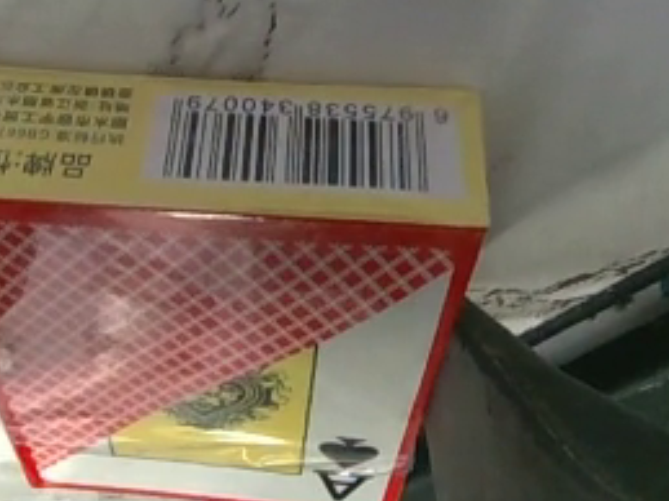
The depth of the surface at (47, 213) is 11.0 centimeters.
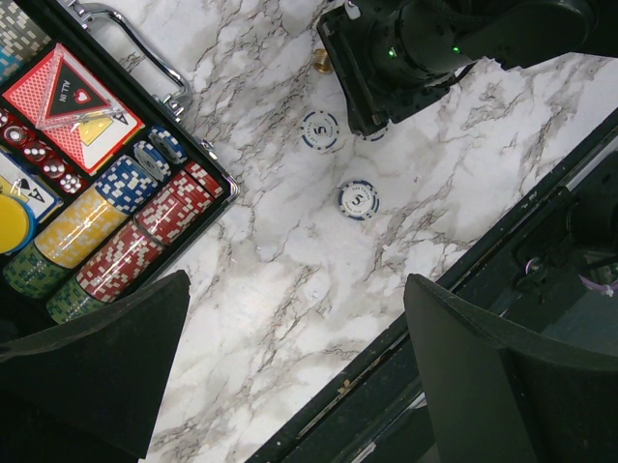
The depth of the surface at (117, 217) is 32.7 centimeters.
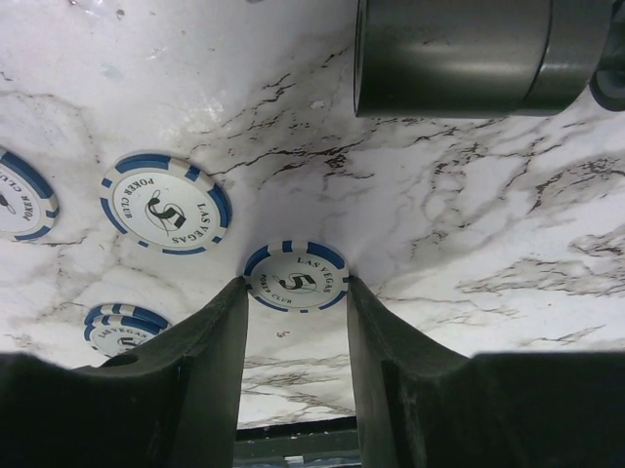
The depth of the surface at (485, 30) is 6.2 centimeters.
